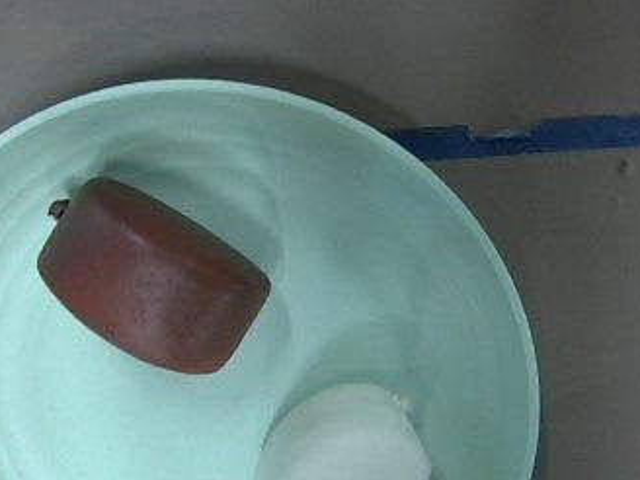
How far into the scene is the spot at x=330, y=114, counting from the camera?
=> 244 millimetres
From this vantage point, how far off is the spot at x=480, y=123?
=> 272 millimetres
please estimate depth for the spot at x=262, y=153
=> 268 millimetres
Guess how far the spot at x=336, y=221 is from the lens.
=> 273 millimetres
